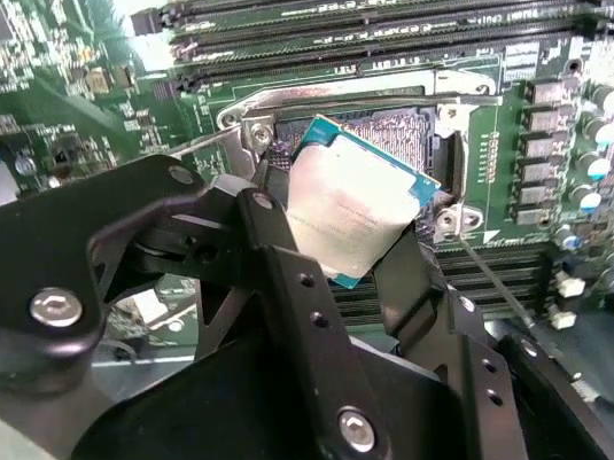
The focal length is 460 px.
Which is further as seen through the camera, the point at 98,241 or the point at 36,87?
the point at 36,87

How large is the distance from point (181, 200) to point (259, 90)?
82 mm

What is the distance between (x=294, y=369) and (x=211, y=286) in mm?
48

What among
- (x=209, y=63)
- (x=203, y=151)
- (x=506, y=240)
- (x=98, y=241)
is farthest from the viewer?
(x=506, y=240)

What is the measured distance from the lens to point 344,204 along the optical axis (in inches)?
5.70

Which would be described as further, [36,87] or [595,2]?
[36,87]

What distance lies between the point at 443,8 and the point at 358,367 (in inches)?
5.03

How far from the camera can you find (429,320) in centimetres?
11.9

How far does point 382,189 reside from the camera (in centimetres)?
14.1

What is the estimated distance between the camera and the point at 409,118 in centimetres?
16.9

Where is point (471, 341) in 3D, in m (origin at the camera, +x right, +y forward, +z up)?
(0.036, 0.098, -0.024)

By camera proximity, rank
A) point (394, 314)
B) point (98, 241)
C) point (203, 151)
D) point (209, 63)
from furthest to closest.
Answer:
1. point (203, 151)
2. point (209, 63)
3. point (394, 314)
4. point (98, 241)

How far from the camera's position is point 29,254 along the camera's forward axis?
0.067 m

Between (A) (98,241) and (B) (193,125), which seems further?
(B) (193,125)

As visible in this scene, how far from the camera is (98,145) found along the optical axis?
18.1cm

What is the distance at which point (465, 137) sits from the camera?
170mm

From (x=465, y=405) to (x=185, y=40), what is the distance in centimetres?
13.8

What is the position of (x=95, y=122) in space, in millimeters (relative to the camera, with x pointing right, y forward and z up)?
(-81, 176, 42)

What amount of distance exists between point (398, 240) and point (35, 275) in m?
0.114

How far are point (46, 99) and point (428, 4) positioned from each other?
0.141 meters

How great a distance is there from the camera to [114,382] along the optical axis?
0.761ft

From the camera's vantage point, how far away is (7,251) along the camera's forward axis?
0.214 ft

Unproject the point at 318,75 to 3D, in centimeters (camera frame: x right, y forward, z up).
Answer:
(0.4, 16.4, 5.5)
